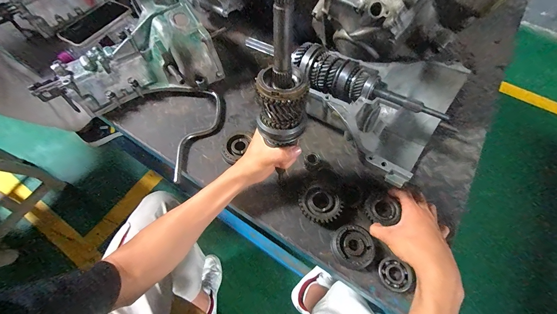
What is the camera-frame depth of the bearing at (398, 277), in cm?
41.1
